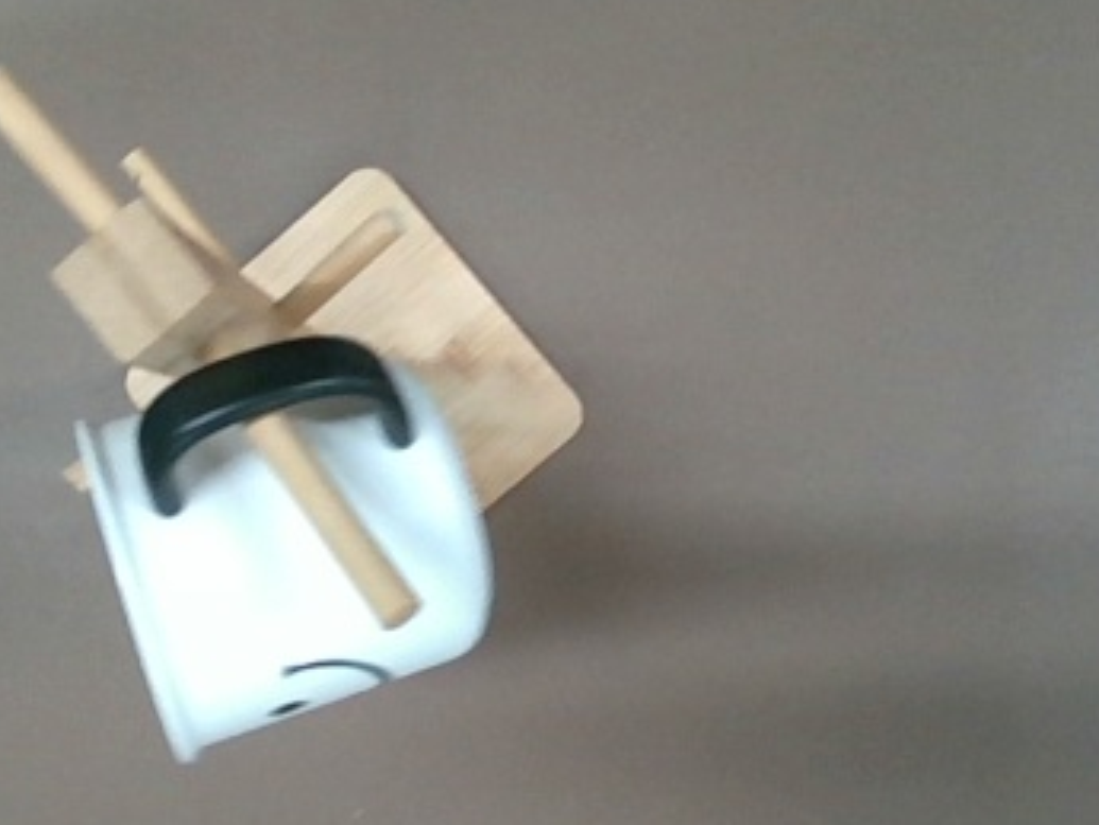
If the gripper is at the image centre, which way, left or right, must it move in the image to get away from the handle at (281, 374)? right
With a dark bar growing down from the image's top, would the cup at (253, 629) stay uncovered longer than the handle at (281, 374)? yes
